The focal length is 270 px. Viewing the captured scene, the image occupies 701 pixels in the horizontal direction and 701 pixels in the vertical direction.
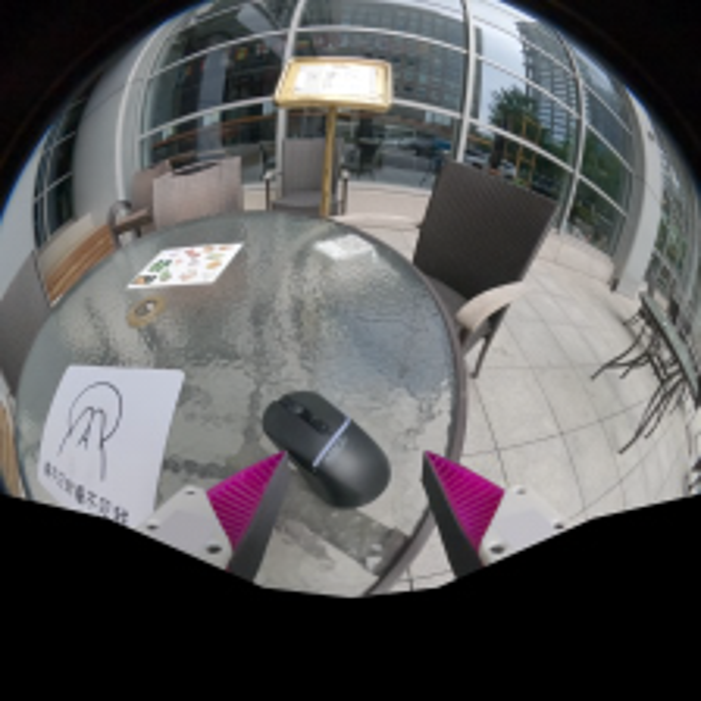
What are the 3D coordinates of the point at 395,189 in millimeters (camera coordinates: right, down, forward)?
(453, -1626, 2412)

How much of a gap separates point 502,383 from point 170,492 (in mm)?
1480

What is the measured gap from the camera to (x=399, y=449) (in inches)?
8.94

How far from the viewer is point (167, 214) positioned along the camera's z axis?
0.997 metres

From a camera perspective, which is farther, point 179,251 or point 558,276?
point 558,276

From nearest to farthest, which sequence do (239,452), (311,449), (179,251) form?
(311,449), (239,452), (179,251)

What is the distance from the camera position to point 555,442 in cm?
102.9

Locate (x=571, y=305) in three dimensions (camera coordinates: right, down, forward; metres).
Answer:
(2.214, -0.448, 2.046)

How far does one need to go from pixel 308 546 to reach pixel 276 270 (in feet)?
1.261

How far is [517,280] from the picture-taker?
0.809 m

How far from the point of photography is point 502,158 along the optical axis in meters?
2.129

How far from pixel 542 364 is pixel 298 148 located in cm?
253.3

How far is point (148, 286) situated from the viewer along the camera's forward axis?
0.382m

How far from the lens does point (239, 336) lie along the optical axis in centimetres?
30.9

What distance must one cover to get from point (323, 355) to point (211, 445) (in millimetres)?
152

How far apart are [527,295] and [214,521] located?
2.571 m

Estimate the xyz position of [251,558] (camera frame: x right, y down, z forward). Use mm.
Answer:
(-37, 77, 73)

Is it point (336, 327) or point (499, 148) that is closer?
point (336, 327)

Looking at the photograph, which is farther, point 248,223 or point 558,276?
point 558,276

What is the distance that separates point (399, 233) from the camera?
2.560 meters

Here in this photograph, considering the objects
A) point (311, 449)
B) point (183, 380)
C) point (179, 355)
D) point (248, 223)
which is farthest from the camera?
point (248, 223)

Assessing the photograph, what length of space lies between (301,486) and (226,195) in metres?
1.389

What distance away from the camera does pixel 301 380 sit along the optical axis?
10.69 inches
